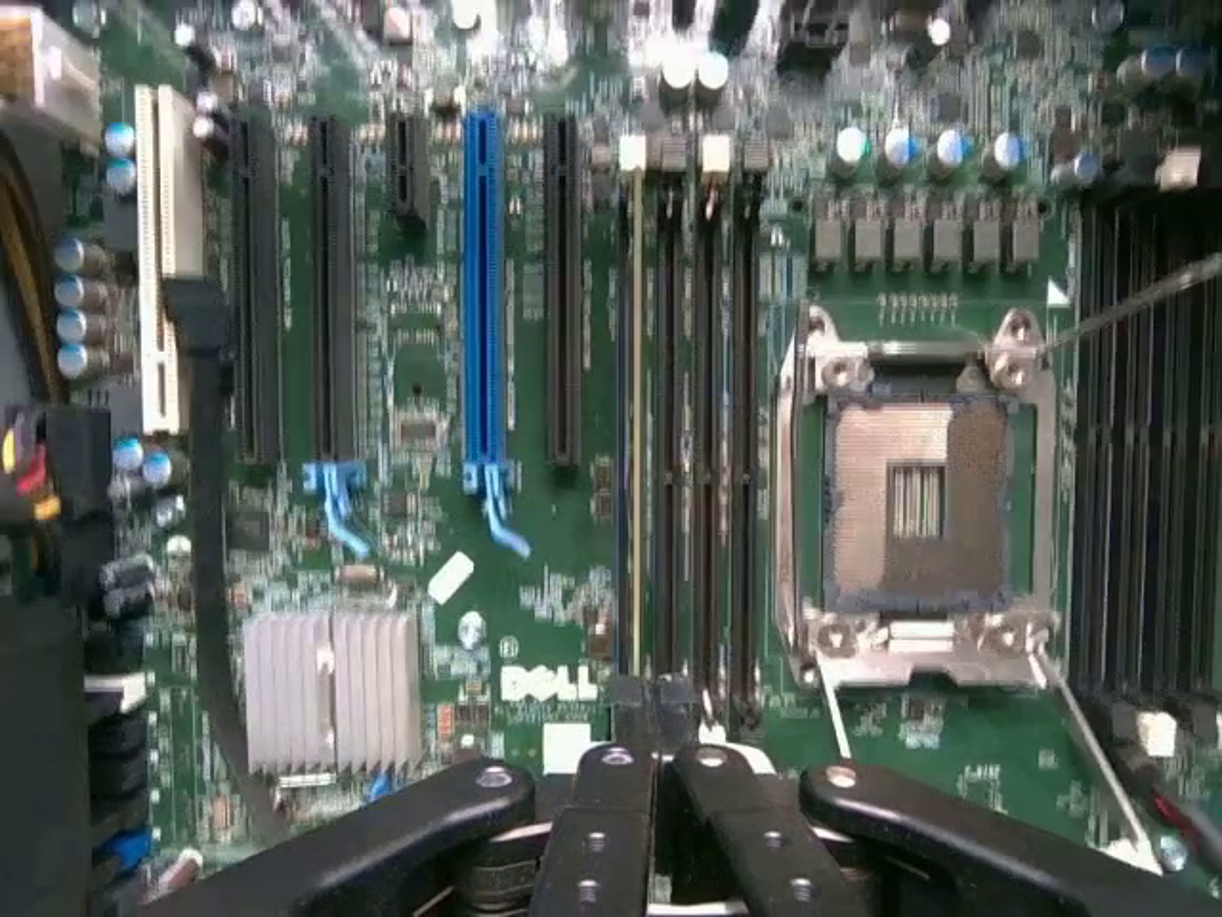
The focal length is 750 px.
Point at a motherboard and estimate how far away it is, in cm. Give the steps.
Location: (638, 344)
Edge pixels: (115, 447), (1091, 447)
Size in pixels = 1091 - 115 = 976 px
Real size ≈ 26.3 cm
Depth = focal length * real size / size in pixels = 750 * 26.3 / 976 = 20.2 cm
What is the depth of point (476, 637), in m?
0.206
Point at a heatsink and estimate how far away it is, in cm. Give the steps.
Location: (333, 677)
Edge pixels: (244, 695), (418, 688)
Size in pixels = sqrt((418 - 244)^2 + (695 - 688)^2) = 174 px
Real size ≈ 4.5 cm
Depth = focal length * real size / size in pixels = 750 * 4.5 / 174 = 19.4 cm
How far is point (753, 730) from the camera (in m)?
0.201
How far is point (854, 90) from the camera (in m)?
0.201
